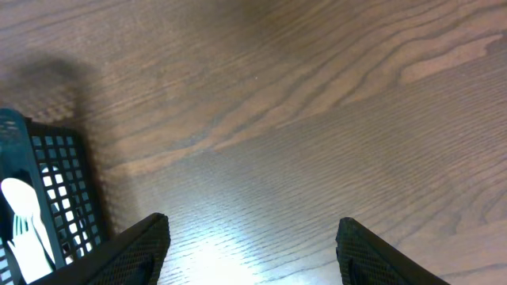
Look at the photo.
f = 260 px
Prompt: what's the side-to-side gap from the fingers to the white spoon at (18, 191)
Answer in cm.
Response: Something like 26.0 cm left.

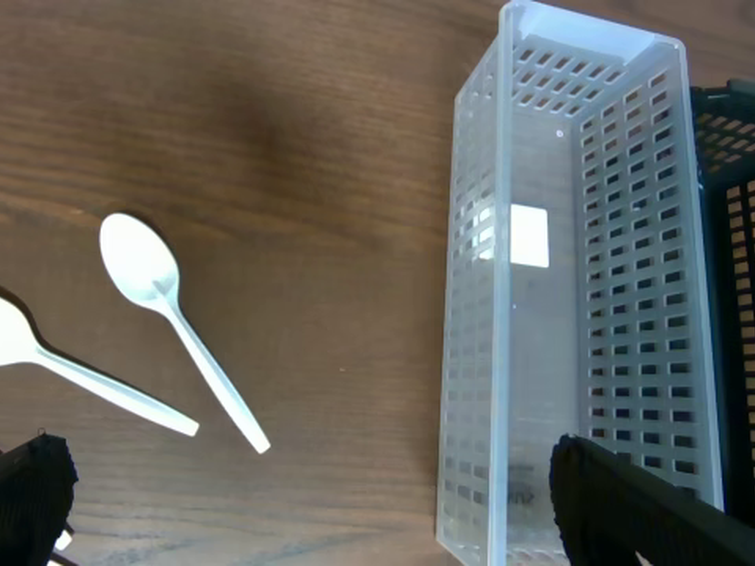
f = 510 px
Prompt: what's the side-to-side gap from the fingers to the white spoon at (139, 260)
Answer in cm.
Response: Something like 10.3 cm left.

